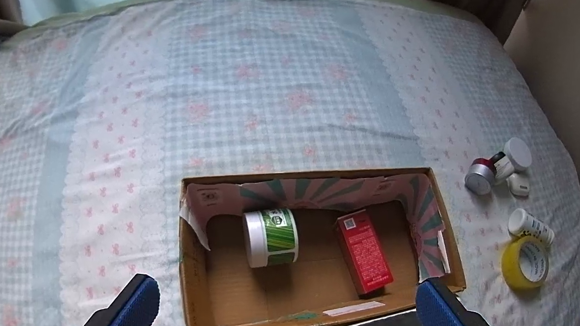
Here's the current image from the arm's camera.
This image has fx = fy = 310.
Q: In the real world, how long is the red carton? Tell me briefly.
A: Physically, the red carton is about 0.104 meters in length.
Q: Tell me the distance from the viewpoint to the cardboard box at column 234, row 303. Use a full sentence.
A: In this image, the depth of the cardboard box at column 234, row 303 is roughly 0.366 meters.
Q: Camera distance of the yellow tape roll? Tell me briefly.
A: The yellow tape roll sits 0.391 meters from the camera.
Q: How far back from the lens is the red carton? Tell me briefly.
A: The red carton is at a depth of 0.369 meters.
